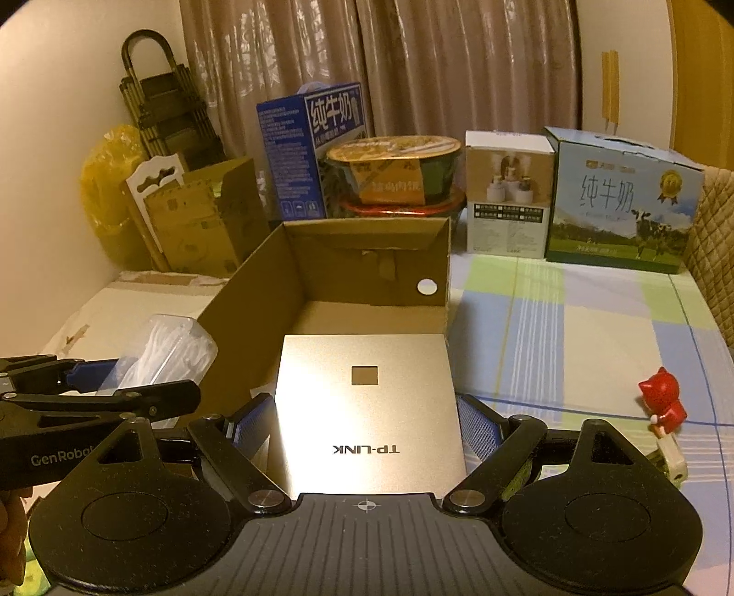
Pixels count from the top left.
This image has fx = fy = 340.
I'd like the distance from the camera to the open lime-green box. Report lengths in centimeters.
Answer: I can't find the open lime-green box in this picture.
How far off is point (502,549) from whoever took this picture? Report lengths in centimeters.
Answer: I'd estimate 4.3 cm.
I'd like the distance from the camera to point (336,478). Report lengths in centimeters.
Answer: Looks like 11.8 cm.
